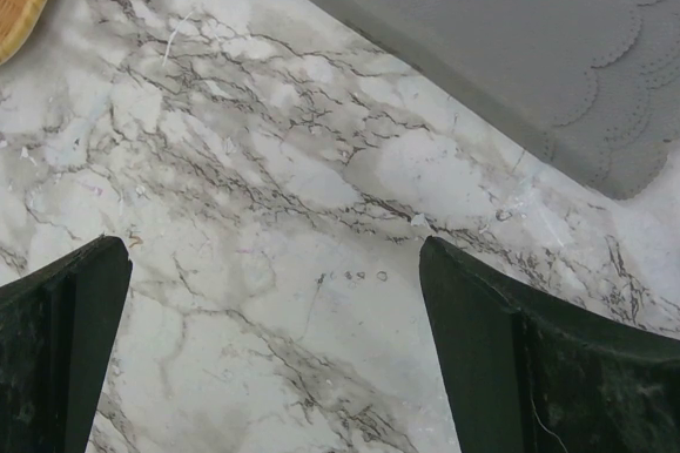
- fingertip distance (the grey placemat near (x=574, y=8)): 20.9 cm
